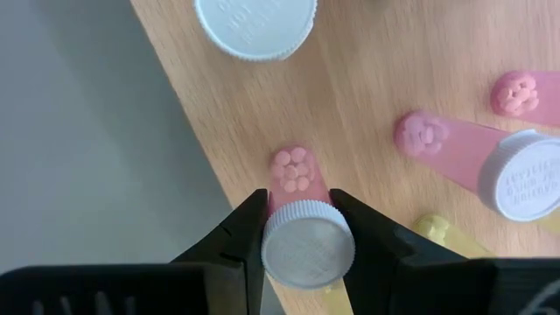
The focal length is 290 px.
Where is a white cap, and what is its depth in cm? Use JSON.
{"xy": [308, 250], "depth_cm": 7.8}
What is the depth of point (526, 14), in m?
0.129
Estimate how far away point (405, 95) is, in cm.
13.4
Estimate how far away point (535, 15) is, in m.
0.129
